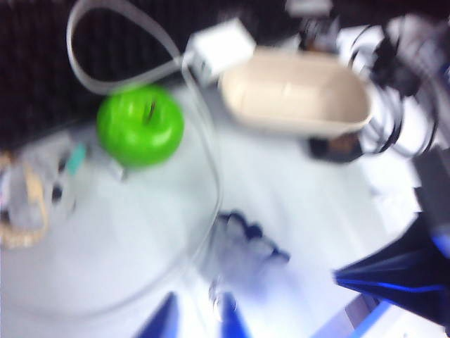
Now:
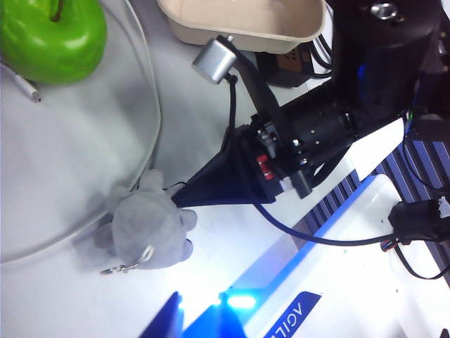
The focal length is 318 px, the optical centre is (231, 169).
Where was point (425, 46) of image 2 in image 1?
moved
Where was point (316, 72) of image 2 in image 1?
[365, 151]
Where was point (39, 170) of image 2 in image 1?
[121, 240]
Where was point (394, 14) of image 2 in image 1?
moved
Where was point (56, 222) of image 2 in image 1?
[130, 287]
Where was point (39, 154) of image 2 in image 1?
[122, 226]
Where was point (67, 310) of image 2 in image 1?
out of view
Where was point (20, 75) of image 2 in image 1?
[115, 161]
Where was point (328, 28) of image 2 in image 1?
[377, 107]
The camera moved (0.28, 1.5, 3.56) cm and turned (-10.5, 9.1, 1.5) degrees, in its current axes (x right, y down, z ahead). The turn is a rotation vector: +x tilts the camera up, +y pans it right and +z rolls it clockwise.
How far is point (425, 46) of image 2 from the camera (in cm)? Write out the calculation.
Match in image 1: it moved, so can't triangulate
Estimated depth ~ 17.6 cm
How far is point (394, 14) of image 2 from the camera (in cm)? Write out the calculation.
Match in image 1: it moved, so can't triangulate
Estimated depth ~ 17.6 cm
